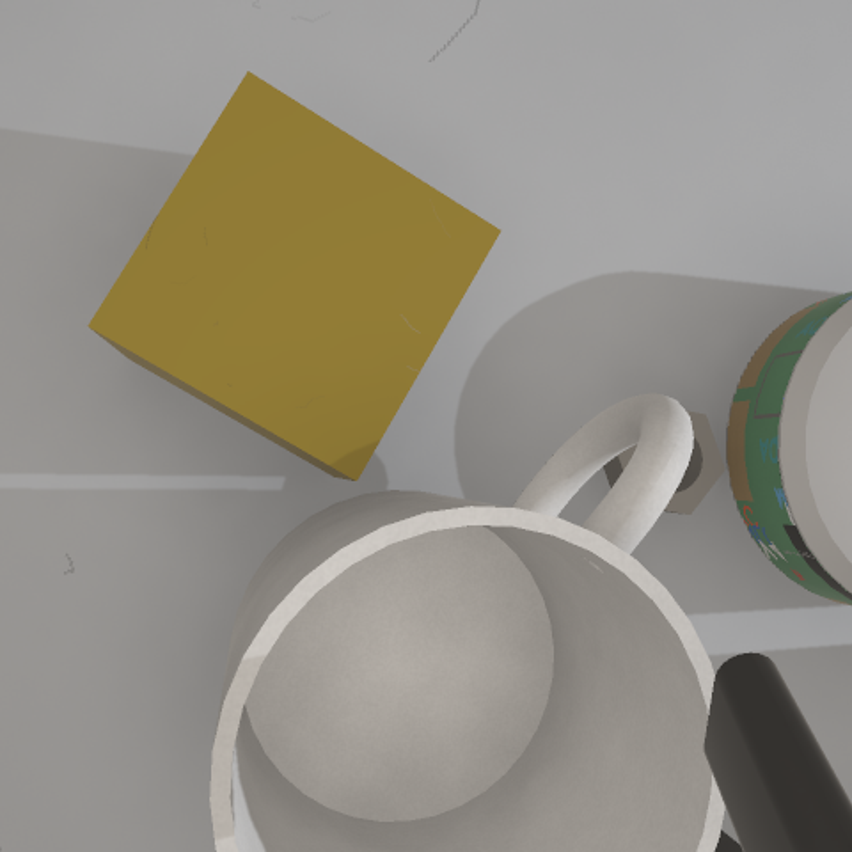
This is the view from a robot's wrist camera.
Identify whether the mug is left or right of the gripper in the image.
(A) left
(B) right
B

Needed: the hand-frame displacement taking the fingertips to the cube at <295, 281>.
(A) left by 11 mm; up by 47 mm; forward by 66 mm
(B) left by 11 mm; down by 47 mm; forward by 66 mm
A

is it lined up with pixel <657, 803> within 31 mm or not
(A) Yes
(B) No
B

